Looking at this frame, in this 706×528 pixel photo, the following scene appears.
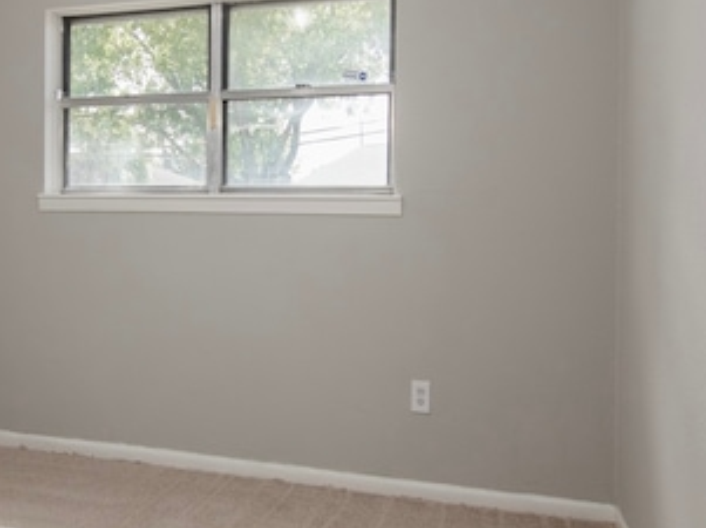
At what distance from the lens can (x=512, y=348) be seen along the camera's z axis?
3191 millimetres

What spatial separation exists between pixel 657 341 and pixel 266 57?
6.47 feet

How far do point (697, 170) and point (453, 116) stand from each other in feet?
4.36

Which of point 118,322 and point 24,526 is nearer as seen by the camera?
point 24,526

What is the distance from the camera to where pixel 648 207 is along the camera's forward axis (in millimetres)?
2571

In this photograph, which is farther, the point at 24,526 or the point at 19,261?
the point at 19,261

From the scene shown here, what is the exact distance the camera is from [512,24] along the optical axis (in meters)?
3.14

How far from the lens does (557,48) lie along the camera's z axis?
3121 millimetres

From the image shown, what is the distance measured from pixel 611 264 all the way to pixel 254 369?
4.83ft

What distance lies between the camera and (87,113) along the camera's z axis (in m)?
3.63

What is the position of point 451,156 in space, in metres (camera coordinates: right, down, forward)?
(0.37, -0.43, 3.20)

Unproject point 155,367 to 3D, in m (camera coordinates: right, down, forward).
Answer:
(-0.90, 0.47, 3.47)

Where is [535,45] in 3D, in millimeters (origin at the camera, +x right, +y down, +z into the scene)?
(672, -834, 3133)

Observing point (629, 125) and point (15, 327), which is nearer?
point (629, 125)

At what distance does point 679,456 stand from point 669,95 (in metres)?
0.95

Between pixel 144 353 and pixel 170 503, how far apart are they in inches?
29.7

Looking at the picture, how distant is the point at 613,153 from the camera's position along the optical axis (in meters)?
3.11

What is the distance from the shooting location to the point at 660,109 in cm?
241

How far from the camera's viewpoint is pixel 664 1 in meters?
2.34

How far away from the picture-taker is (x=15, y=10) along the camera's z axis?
11.6 ft

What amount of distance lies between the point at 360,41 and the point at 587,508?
205cm
